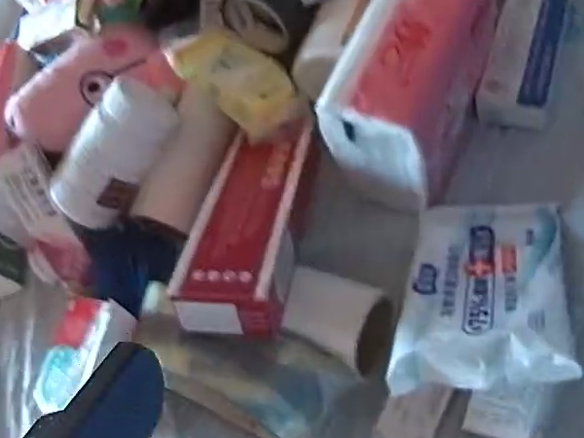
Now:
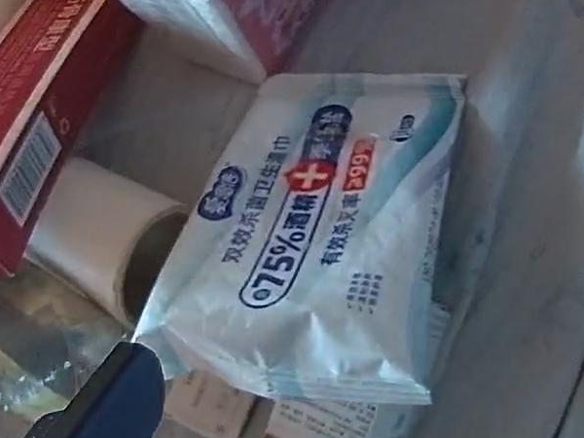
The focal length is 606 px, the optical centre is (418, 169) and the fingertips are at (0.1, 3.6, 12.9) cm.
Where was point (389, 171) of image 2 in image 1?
[529, 261]
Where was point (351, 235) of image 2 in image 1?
[518, 295]
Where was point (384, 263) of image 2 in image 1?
[543, 306]
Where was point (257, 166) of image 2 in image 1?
[443, 264]
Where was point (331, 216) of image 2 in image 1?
[501, 287]
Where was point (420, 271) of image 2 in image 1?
[563, 310]
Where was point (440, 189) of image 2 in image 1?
[560, 269]
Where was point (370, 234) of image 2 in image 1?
[529, 293]
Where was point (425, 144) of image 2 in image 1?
[545, 246]
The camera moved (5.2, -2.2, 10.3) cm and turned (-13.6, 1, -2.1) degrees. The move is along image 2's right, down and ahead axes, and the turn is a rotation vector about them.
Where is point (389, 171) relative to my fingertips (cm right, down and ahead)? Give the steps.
In image 1: (529, 261)
Lens distortion: small
Corrected for the turn = (529, 261) rotated by (13.6, -1, 2.1) degrees = (516, 120)
Parallax in x = 516 - 389 = 127 px
Pixels from centre = 516 - 418 = 98 px
Depth = (focal length · move right - pixels from centre · move ahead) / parallax = (606 · 5.2 - 98 · 10.3) / 127 = (3151.2 - 1009.4) / 127 = 2141.8 / 127 = 16.9 cm
Right of the camera = (x - centre x) · depth / focal length = (389 - 418) · 16.9 / 606 = -0.8 cm
Down from the camera = (y - centre y) · depth / focal length = (171 - 169) · 16.9 / 606 = 0.1 cm
From the fingertips = (right, down, depth) - fingertips = (-0.8, 0.1, 16.9) - (0.1, 3.6, 12.9) = (-0.9, -3.5, 4.0) cm
Between the fingers? no
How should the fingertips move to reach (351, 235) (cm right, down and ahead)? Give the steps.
In image 1: (518, 295)
Lens distortion: small
Corrected for the turn = (518, 295) rotated by (13.6, -1, 2.1) degrees = (503, 153)
Parallax in x = 503 - 351 = 152 px
Pixels from centre = 503 - 418 = 85 px
Depth = (focal length · move right - pixels from centre · move ahead) / parallax = (606 · 5.2 - 85 · 10.3) / 152 = (3151.2 - 875.5) / 152 = 2275.7 / 152 = 15.0 cm
Right of the camera = (x - centre x) · depth / focal length = (351 - 418) · 15.0 / 606 = -1.7 cm
Down from the camera = (y - centre y) · depth / focal length = (235 - 169) · 15.0 / 606 = 1.6 cm
From the fingertips = (right, down, depth) - fingertips = (-1.7, 1.6, 15.0) - (0.1, 3.6, 12.9) = (-1.8, -2.0, 2.1) cm
Between the fingers? no
